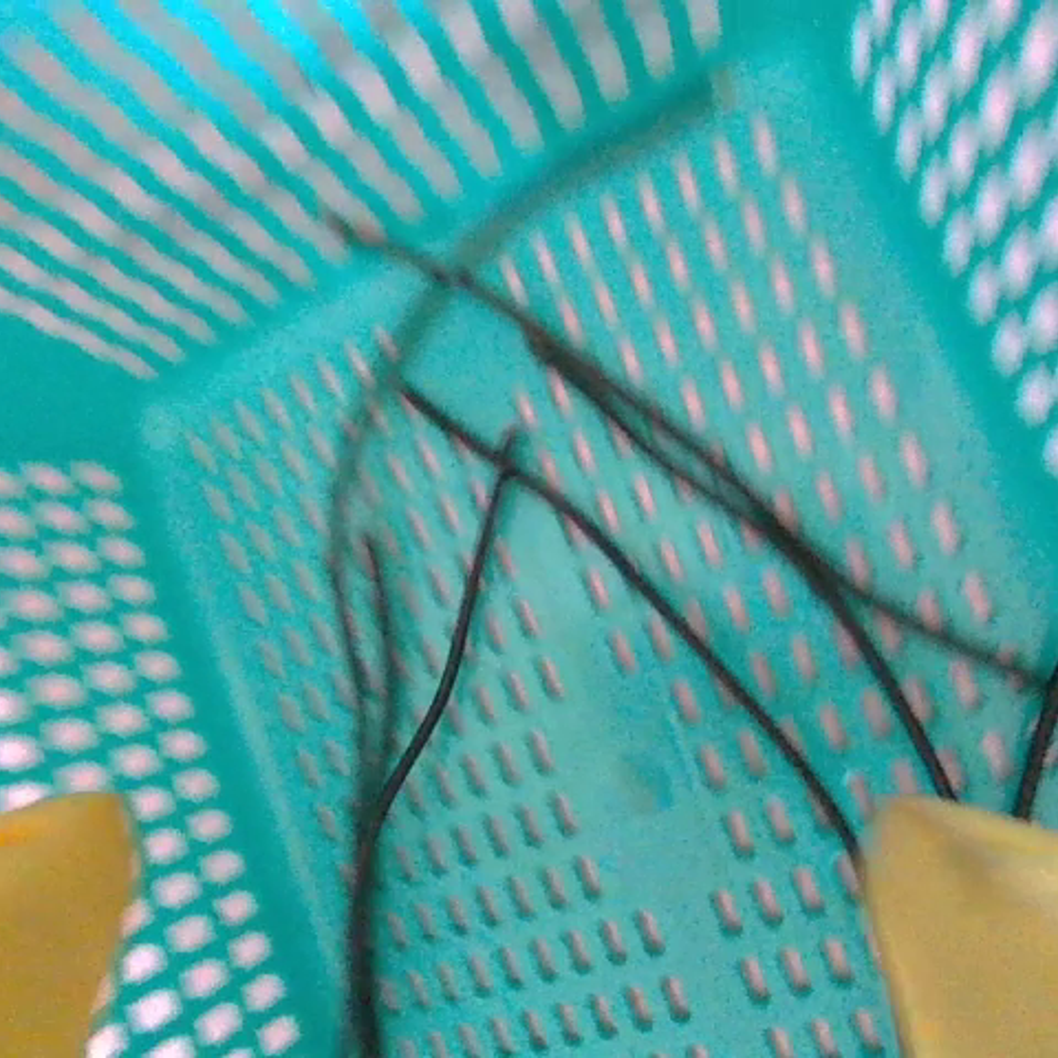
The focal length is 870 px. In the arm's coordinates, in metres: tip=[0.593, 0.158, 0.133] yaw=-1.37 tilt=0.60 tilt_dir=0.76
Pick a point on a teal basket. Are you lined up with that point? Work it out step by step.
Teal basket: at (882, 241)
Spot straight below the gripper: (662, 697)
Offset right in the picture ≈ 0.046 m
Offset up in the picture ≈ 0.096 m
Picture right, in the arm's axes = (cos(yaw), sin(yaw)) = (cos(-1.37), sin(-1.37)) = (0.199, -0.980)
Picture up, in the arm's axes = (-sin(yaw), cos(yaw)) = (0.980, 0.199)
Move = offset right × picture right + offset up × picture up = 0.046 × (0.199, -0.980) + 0.096 × (0.980, 0.199) = (0.103, -0.026) m
Goal = tip + move = (0.593, 0.158) + (0.103, -0.026) = (0.696, 0.132) m
Distance to move = √(0.103² + (-0.026)²) = 0.106 m
Lined up (within 0.02 m)? 0.106 ≥ 0.02, so no
